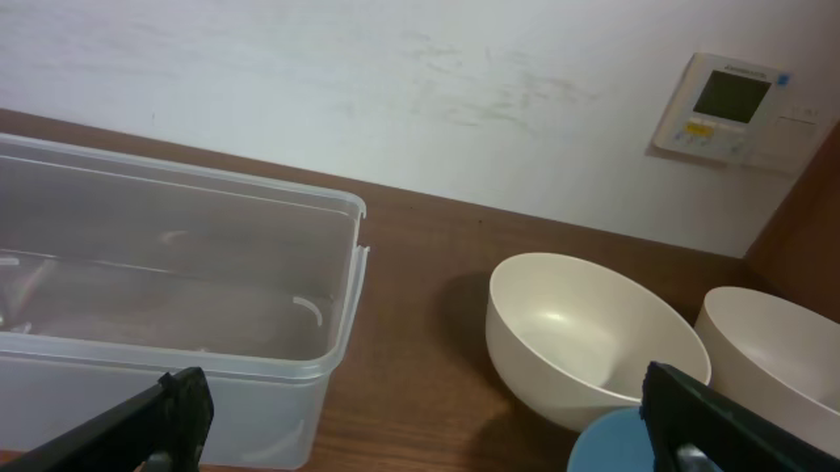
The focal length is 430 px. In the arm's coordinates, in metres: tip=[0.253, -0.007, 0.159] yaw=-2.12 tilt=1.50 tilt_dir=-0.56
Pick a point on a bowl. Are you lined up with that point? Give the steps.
Bowl: at (582, 327)
Going straight down, the gripper lands: below the picture
Error right in the picture ≈ 0.192 m
Error up in the picture ≈ 0.246 m
Picture right, in the arm's axes = (cos(yaw), sin(yaw)) = (cos(-2.12), sin(-2.12)) = (-0.522, -0.853)
Picture up, in the arm's axes = (-sin(yaw), cos(yaw)) = (0.853, -0.522)
Move = error right · picture right + error up · picture up = 0.192 · (-0.522, -0.853) + 0.246 · (0.853, -0.522) = (0.110, -0.292) m
New position = tip + move = (0.253, -0.007) + (0.110, -0.292) = (0.363, -0.299) m
Length of the move = √(0.110² + (-0.292)²) = 0.312 m
Lined up (within 0.02 m)? 0.312 ≥ 0.02, so no
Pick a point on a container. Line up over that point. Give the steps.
Container: at (181, 266)
Going straight down, the gripper lands: below the picture
Error right in the picture ≈ -0.171 m
Error up in the picture ≈ 0.233 m
Picture right, in the arm's axes = (cos(yaw), sin(yaw)) = (cos(-2.12), sin(-2.12)) = (-0.522, -0.853)
Picture up, in the arm's axes = (-sin(yaw), cos(yaw)) = (0.853, -0.522)
Move = error right · picture right + error up · picture up = -0.171 · (-0.522, -0.853) + 0.233 · (0.853, -0.522) = (0.288, 0.024) m
New position = tip + move = (0.253, -0.007) + (0.288, 0.024) = (0.541, 0.017) m
Length of the move = √(0.288² + 0.024²) = 0.289 m
Lined up already (within 0.02 m)? 0.289 ≥ 0.02, so no
